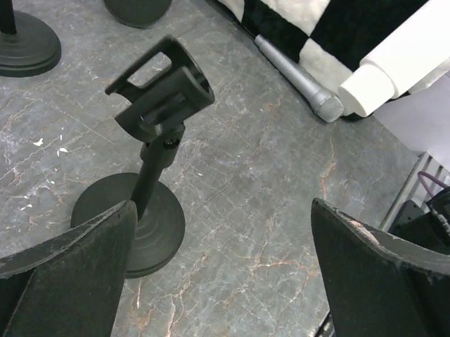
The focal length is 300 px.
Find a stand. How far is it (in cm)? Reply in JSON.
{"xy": [10, 50], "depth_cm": 35.3}
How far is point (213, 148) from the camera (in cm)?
42.3
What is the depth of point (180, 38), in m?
0.54
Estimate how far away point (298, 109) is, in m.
0.56
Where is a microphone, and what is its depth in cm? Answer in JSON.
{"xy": [324, 102], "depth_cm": 54.8}
